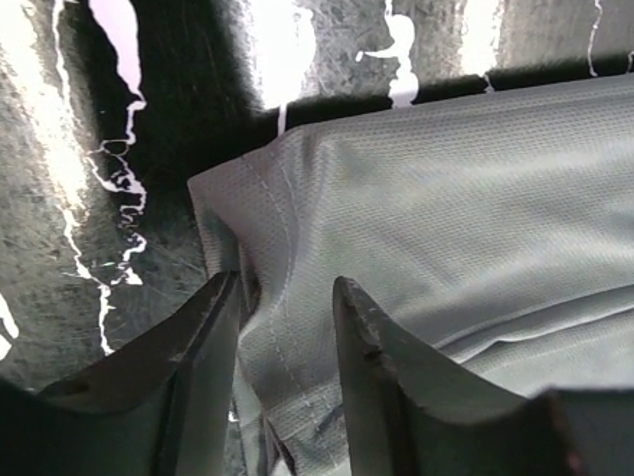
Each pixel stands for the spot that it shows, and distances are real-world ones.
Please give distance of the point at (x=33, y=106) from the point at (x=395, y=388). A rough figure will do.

104 millimetres

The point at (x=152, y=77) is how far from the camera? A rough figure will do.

130 millimetres

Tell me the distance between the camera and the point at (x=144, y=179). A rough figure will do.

144 millimetres

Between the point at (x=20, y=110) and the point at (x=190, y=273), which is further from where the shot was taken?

The point at (x=190, y=273)

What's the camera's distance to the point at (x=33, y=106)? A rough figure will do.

125 millimetres

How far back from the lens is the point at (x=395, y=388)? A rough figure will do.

76 millimetres

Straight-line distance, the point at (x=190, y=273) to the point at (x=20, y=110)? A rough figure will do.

65 millimetres

